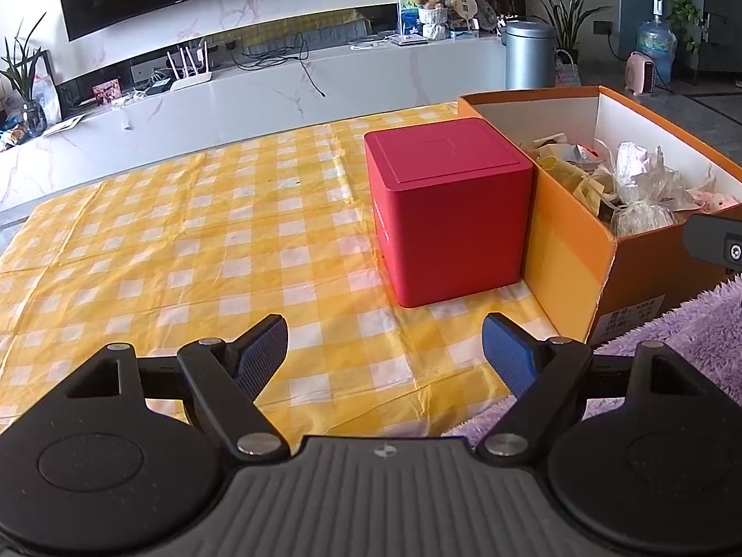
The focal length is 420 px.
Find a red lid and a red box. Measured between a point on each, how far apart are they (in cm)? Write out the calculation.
Red lid: at (415, 156), depth ~ 33.1 cm
Red box: at (449, 187), depth ~ 29.5 cm
Gap across the image ~ 3.5 cm
Depth gap = 33.1 - 29.5 = 3.6 cm
Total distance = sqrt(gap across the image**2 + depth gap**2) = sqrt(3.5**2 + 3.6**2) = 5.0 cm
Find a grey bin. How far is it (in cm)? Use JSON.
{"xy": [528, 41], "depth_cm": 166.8}
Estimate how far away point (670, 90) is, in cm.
206.0
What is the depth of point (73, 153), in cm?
157.4
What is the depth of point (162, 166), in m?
0.654
